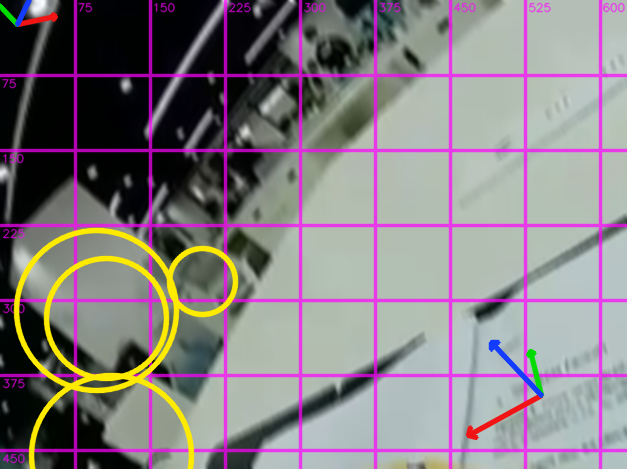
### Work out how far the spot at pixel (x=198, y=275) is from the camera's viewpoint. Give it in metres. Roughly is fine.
Maybe 3.3 metres.

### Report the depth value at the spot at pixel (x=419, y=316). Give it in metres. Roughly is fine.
Maybe 0.2 metres.

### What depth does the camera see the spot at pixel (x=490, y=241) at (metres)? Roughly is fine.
Roughly 0.2 metres from the viewpoint.

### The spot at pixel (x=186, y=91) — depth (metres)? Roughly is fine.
Around 5.5 metres.

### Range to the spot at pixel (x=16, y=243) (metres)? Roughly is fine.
The depth is 4.1 metres.

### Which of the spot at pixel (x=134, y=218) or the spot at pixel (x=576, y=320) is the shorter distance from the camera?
The spot at pixel (x=576, y=320) is closer.

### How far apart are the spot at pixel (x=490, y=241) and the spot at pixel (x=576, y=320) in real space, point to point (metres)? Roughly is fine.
Around 0.1 metres, point to point.

